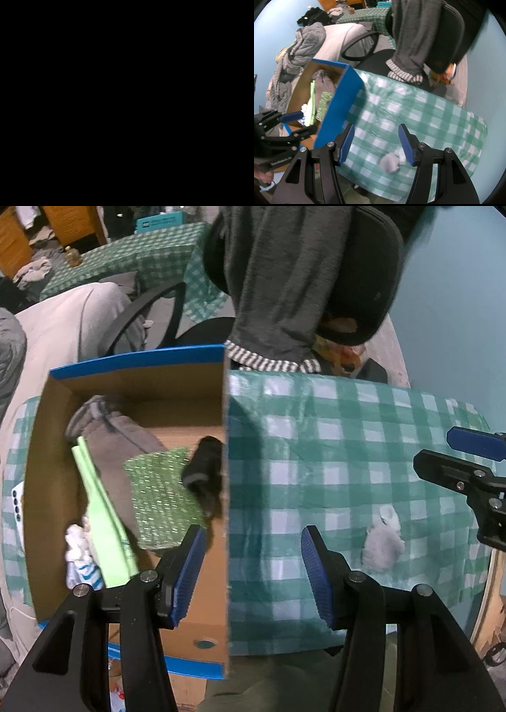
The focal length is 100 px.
Prompt: Determine whether the surface at (414, 126) is positioned at a distance of less than 50 centimetres from the camera. Return JSON.
Response: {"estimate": true}

Prompt: What's the camera depth reading for the pale sock at pixel (391, 162)? (in cm) Return JSON.
Response: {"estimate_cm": 21.5}

Prompt: Depth to the surface at (442, 120), please. (in cm) Return JSON.
Response: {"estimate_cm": 24.5}

